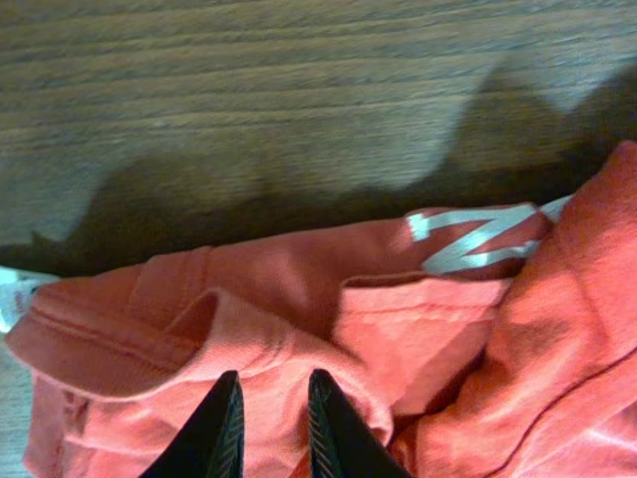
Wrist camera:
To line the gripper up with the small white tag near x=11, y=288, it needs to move 0.101 m left.
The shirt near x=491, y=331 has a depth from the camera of 0.144 m.
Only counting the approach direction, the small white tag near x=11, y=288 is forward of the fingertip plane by 0.067 m.
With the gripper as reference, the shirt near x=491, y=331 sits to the right.
